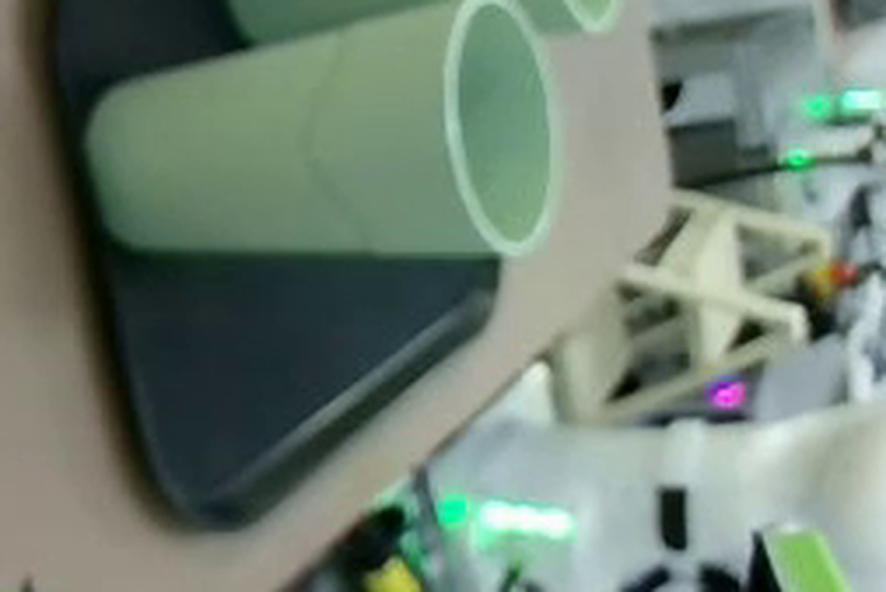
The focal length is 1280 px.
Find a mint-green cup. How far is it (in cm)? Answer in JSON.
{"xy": [404, 134], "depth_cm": 38.8}
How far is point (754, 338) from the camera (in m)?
2.14
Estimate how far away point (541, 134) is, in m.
0.45
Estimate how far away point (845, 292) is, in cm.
246.1
